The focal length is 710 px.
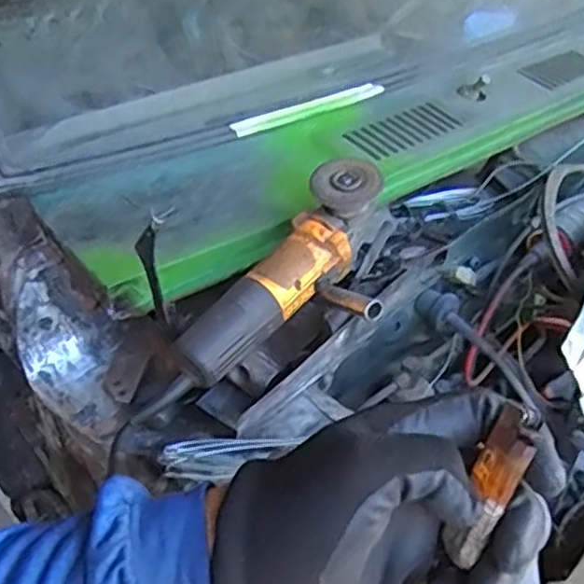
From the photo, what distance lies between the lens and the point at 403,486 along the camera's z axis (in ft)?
0.963

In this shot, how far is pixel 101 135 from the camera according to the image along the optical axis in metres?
0.863

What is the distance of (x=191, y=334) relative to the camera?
65.8 cm

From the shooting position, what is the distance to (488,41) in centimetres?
111.3

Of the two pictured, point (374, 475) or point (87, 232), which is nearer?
point (374, 475)

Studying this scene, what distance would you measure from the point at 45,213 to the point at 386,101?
464 millimetres

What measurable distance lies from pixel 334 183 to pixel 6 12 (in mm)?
471

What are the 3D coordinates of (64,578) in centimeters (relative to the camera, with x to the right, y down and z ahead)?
(-9.8, 12.4, 30.7)

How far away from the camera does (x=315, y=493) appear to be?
11.57 inches

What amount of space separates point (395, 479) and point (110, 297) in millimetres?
472

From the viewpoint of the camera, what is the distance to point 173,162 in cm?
83.0

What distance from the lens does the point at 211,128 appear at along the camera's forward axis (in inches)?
34.27

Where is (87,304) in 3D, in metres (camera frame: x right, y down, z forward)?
(-0.232, 0.014, 0.806)

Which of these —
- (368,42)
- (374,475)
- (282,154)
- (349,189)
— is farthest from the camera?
(368,42)

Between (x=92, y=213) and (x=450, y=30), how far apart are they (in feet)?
2.175

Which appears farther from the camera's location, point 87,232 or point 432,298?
point 432,298

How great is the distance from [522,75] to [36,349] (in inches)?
30.96

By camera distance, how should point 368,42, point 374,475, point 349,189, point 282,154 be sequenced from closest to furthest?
point 374,475, point 349,189, point 282,154, point 368,42

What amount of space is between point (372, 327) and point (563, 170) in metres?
0.351

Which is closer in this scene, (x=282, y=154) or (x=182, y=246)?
(x=182, y=246)

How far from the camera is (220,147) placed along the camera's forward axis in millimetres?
852

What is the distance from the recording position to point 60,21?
3.052ft

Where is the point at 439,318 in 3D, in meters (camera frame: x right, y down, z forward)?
(0.179, 0.032, 0.868)
